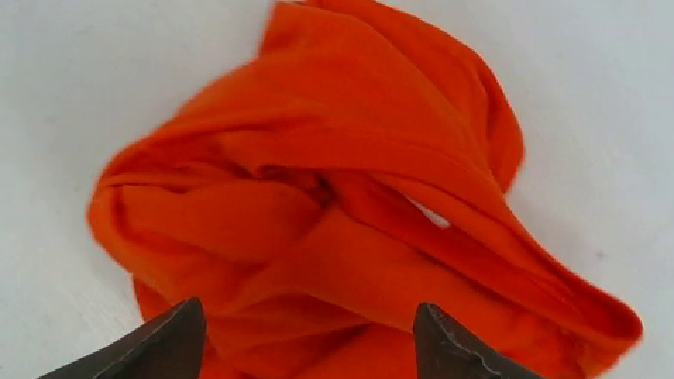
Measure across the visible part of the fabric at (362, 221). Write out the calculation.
Real size ≈ 22.6 cm
Endpoints: (144, 315), (522, 153)
Size in pixels = sqrt((522 - 144)^2 + (315 - 153)^2) = 411 px
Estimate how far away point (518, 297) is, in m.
0.25
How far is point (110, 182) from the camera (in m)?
0.24
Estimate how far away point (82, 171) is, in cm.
31.0
